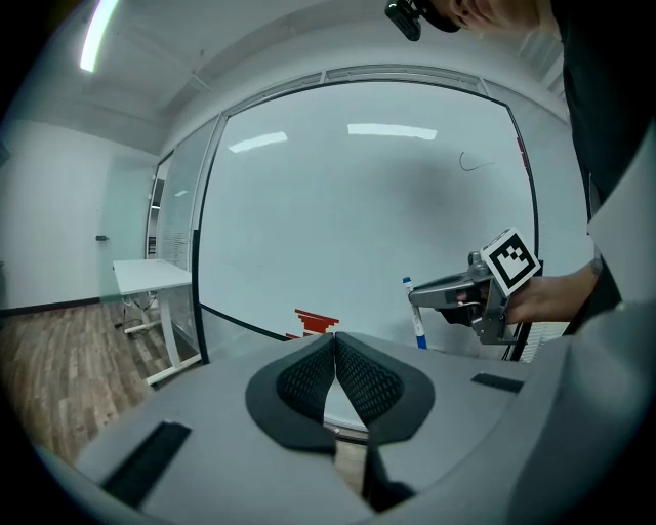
Operator: Please tell me whether the point at 252,215 or the point at 385,369 is farther from the camera.
Robot: Looks like the point at 252,215.
Operator: what is distance between the point at 224,195 and the point at 454,249
Roughly is fine.
Robot: They're about 75 centimeters apart.
Operator: From the camera's point of view, which is nearer: the point at 210,247 or the point at 304,164?
Robot: It's the point at 304,164.
Operator: Report the depth value at the point at 454,249. Roughly is fine.
Robot: Maybe 32 centimeters.
Operator: In this picture, how far from the camera is the point at 224,195? Roughly is fine.
Robot: Roughly 49 centimeters from the viewpoint.
Operator: Depth to the point at 436,315, please. Roughly is fine.
Robot: Approximately 33 centimeters.
